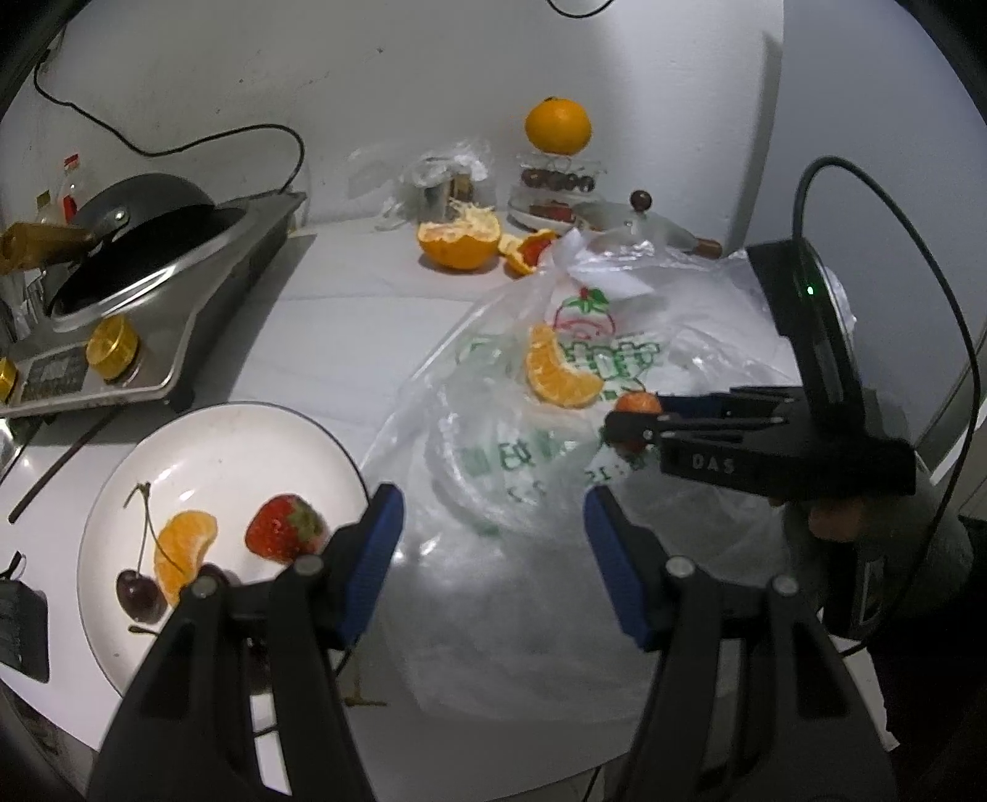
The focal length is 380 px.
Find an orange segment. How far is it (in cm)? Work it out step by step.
Pixel: (567, 388)
Edges: (529, 346), (586, 405)
Size in the image = √((586 - 529)² + (405 - 346)²) = 82 px
Real size ≈ 5.5 cm
Depth = focal length × real size / size in the image = 380 × 5.5 / 82 = 25.5 cm
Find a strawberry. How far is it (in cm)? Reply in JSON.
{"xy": [285, 527], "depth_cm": 13.6}
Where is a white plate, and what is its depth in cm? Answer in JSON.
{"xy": [221, 461], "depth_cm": 18.3}
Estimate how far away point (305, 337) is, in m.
0.297
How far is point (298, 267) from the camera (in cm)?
40.7
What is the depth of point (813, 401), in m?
0.108
